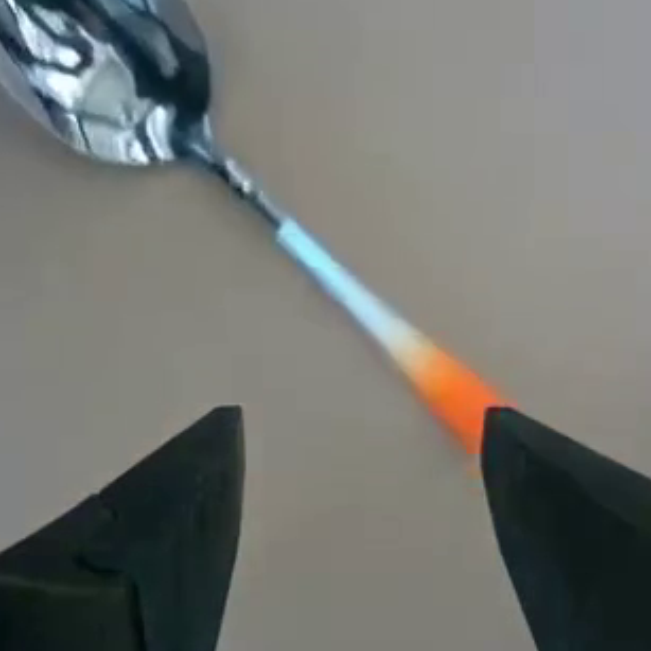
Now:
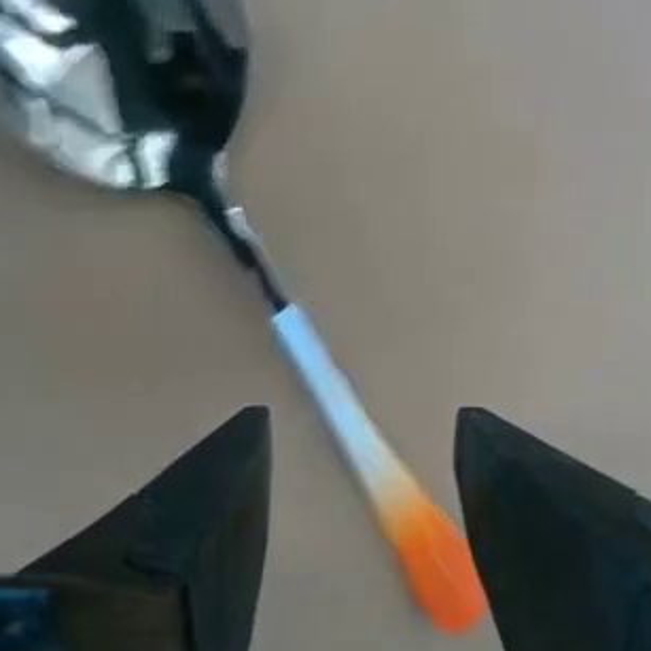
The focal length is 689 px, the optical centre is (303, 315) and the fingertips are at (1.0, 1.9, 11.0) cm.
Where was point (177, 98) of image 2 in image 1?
[163, 89]
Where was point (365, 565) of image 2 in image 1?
[395, 426]
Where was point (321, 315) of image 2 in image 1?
[316, 226]
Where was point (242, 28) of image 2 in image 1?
[196, 29]
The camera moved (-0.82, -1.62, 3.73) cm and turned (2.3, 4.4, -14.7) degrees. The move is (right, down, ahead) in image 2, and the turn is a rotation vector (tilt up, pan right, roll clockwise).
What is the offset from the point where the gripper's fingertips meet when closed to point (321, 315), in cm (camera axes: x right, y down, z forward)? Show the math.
Match in image 1: (316, 226)
Lens distortion: small
Corrected for the turn = (316, 226) rotated by (-2.3, -4.4, 14.7) degrees = (282, 253)
Parallax in y = 253 - 315 = -62 px
Pixels from centre = 253 - 315 = -62 px
Depth = (focal length * move down - pixels from centre * move ahead) / parallax = (689 * (-1.62) - (-62) * 3.73) / (-62) = (-1116.18 - (-231.26)) / (-62) = -884.92 / (-62) = 14.3 cm
Right of the camera = (x - centre x) * depth / focal length = (321 - 303) * 14.3 / 689 = 0.4 cm
Down from the camera = (y - centre y) * depth / focal length = (315 - 315) * 14.3 / 689 = 0.0 cm
From the fingertips = (right, down, depth) - fingertips = (0.4, 0.0, 14.3) - (1.0, 1.9, 11.0) = (-0.6, -1.9, 3.3) cm
Would closing now pinch that exact spot? no
